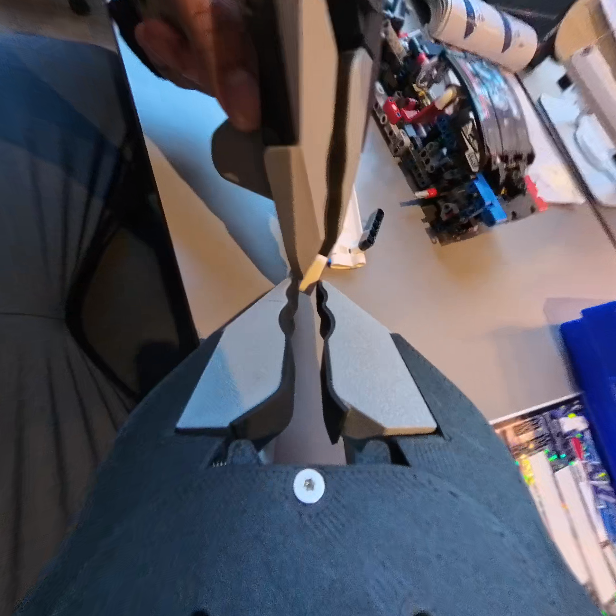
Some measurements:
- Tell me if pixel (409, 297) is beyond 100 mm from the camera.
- yes
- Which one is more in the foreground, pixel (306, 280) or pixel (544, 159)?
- pixel (306, 280)
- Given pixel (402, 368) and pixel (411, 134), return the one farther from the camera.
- pixel (411, 134)
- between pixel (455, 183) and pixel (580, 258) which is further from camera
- pixel (580, 258)
